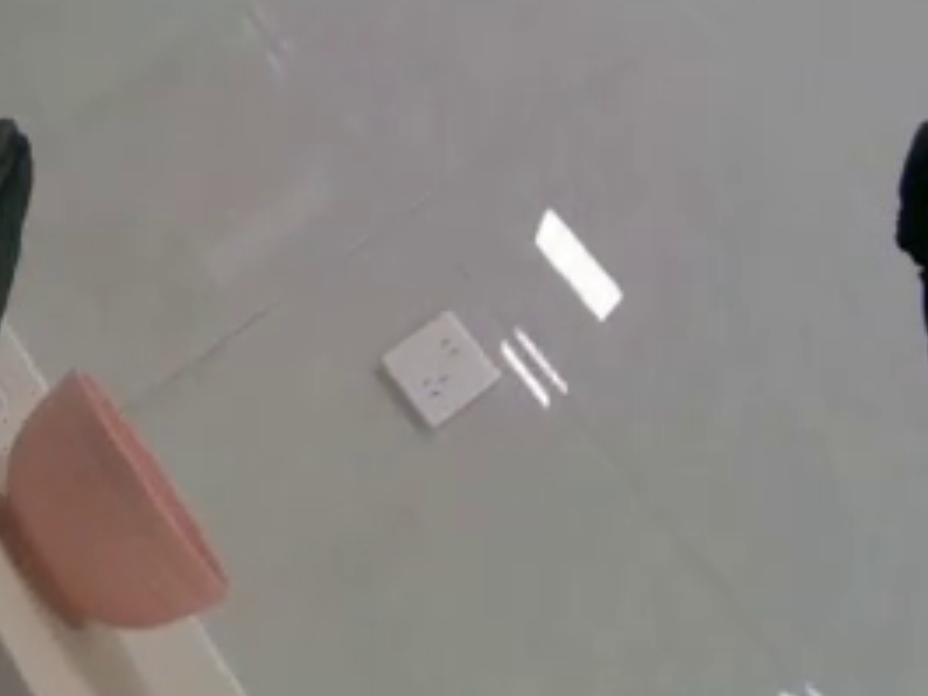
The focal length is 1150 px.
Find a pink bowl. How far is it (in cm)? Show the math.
Location: (92, 515)
Endpoints: (25, 420), (161, 624)
Size in pixels = √((161 − 25)² + (624 − 420)²) = 245 px
True size ≈ 12.6 cm
Depth = focal length × true size ÷ size in pixels = 1150 × 12.6 ÷ 245 = 59.1 cm
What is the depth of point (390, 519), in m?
1.059
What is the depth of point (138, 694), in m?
0.605
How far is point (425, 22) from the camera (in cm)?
126.5
